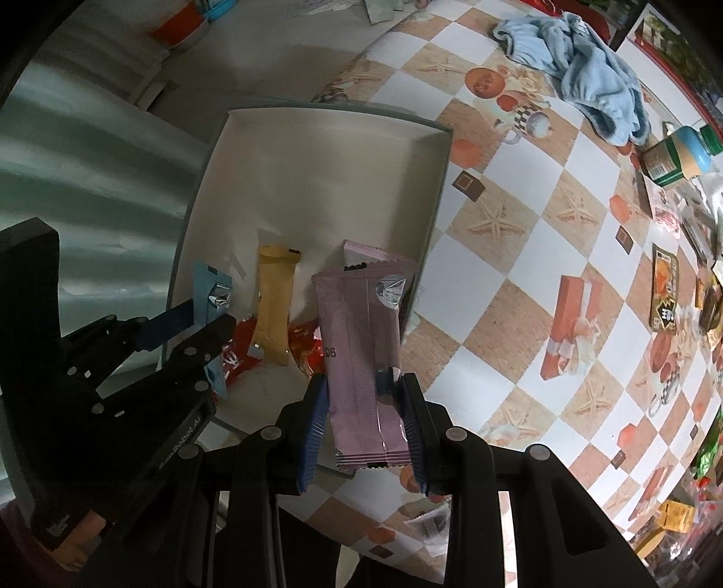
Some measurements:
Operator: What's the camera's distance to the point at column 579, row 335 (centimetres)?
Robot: 19.5 cm
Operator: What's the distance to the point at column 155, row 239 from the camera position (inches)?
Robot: 23.7 in
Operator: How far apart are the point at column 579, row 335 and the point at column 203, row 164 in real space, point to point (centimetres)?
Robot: 38.1 cm
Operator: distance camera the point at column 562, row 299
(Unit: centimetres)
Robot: 19.7 cm
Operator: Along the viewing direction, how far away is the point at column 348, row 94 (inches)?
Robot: 8.5 in
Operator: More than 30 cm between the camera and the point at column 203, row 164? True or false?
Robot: False
